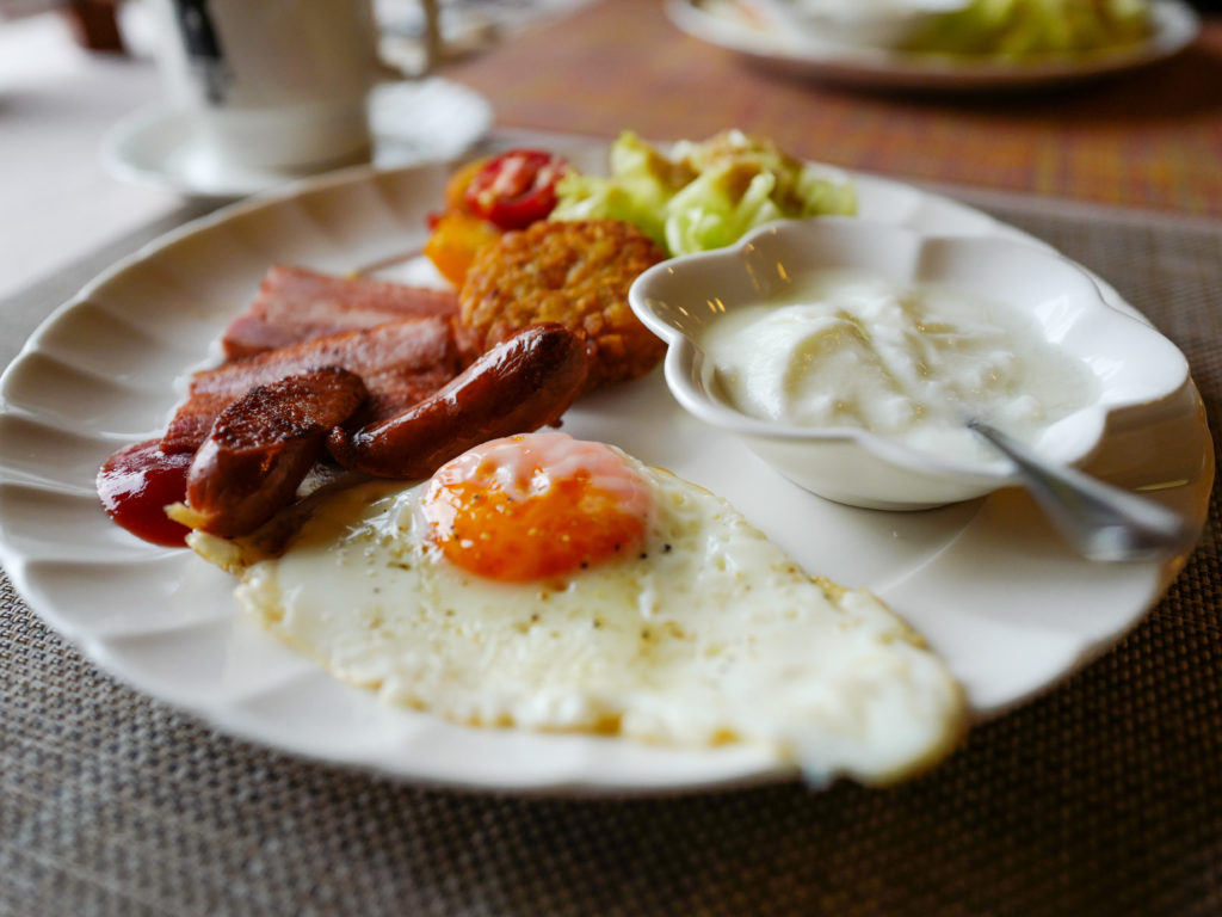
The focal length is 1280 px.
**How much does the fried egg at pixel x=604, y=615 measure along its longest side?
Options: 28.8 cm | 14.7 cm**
14.7 cm

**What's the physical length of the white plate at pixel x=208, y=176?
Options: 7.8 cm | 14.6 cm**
14.6 cm

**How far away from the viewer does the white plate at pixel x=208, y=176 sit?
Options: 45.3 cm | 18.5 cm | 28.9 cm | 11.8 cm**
45.3 cm

